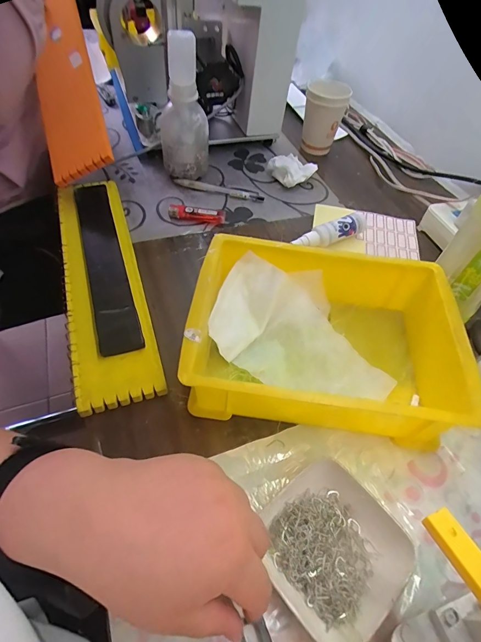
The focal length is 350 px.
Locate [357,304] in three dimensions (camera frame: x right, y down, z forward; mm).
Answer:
(136, -19, 411)

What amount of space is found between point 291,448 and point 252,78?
1.804 feet

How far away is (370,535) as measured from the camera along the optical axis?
275 mm

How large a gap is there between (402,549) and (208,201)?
1.553 feet

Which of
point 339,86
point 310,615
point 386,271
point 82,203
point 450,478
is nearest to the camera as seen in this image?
point 310,615

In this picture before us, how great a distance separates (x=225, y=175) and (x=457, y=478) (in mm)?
520

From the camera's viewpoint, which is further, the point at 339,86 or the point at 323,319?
the point at 339,86

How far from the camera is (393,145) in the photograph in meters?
0.665

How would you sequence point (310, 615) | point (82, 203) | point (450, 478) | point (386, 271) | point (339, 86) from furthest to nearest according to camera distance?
point (339, 86), point (82, 203), point (386, 271), point (450, 478), point (310, 615)

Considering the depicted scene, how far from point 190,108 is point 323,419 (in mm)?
438

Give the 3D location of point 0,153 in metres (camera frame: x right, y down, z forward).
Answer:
(-0.383, -0.267, 0.565)

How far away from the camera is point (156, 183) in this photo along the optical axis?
564 millimetres

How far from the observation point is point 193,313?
1.046ft

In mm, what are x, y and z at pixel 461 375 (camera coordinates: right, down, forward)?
(187, 46, 300)

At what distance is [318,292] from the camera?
398 millimetres

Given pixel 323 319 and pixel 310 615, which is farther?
pixel 323 319

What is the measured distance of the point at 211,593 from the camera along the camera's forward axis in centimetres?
17.6

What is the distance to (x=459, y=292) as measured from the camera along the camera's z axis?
0.360 metres

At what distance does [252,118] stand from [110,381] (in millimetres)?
490

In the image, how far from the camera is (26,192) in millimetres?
574

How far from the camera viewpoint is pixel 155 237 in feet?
1.570

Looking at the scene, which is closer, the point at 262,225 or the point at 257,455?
the point at 257,455

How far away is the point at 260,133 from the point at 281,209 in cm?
17.2
